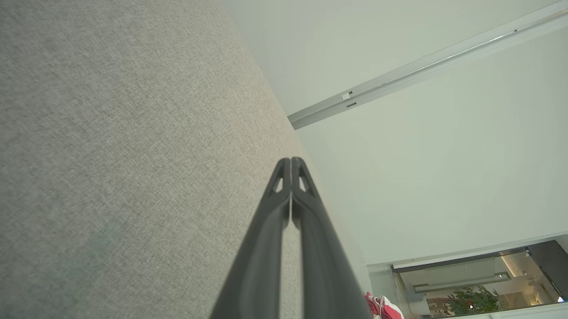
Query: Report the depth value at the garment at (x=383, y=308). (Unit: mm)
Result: 486 mm.
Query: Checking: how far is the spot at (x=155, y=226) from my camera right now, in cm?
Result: 15.1 cm.
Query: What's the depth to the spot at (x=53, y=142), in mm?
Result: 116 mm.
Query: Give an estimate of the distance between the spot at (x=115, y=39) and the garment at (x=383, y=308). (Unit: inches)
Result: 26.1 in.
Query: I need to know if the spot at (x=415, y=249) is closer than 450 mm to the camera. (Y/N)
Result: N.
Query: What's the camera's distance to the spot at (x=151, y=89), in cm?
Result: 17.9 cm.
